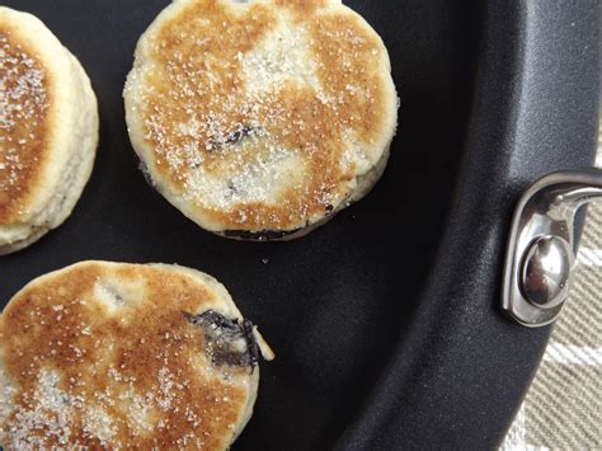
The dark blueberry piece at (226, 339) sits 307 mm from the camera.
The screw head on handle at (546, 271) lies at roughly 279 mm from the camera.
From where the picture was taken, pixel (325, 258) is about 322 mm away.
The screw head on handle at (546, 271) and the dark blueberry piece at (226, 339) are 81 mm apart.
